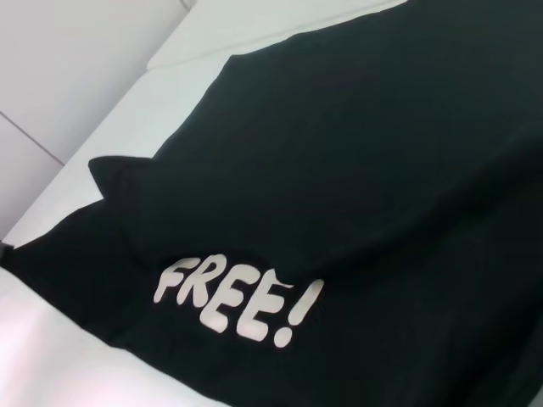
**Relative to the camera, is point (483, 242) nearer than the shirt near (356, 170)? (Y/N)**
Y

**Quick one: point (207, 303) or point (466, 252), which is farther out from the camera?**
point (207, 303)

**Point (117, 71) is how far from the camera? No need to be exact.**
around 98 centimetres

**How far off is point (81, 125) from whoever took this picture? No need to be exact.**
around 95 centimetres

**Quick one: depth of point (488, 197)? No need to be exact.**
around 30 centimetres

**What's the camera depth reading for point (289, 227)? No need to be exact.**
around 39 centimetres

